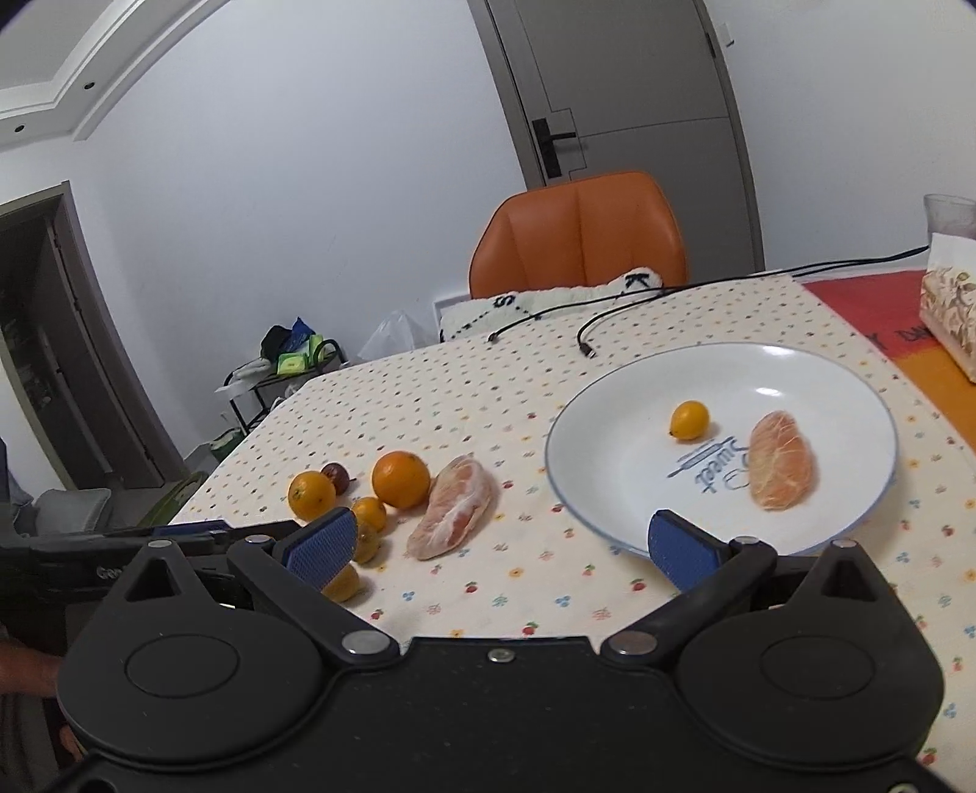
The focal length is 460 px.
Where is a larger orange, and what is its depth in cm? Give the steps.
Location: (401, 477)
Edge pixels: (371, 480), (430, 480)
Size in pixels = 430 − 371 = 59 px
True size ≈ 4.1 cm
Distance = focal length × true size ÷ size in pixels = 460 × 4.1 ÷ 59 = 32.0 cm
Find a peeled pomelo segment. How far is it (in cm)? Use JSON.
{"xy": [781, 458], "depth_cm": 21.2}
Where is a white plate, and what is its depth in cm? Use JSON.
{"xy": [615, 466], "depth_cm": 27.8}
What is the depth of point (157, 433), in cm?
219.8
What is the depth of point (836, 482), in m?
0.195
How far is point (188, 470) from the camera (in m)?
2.347
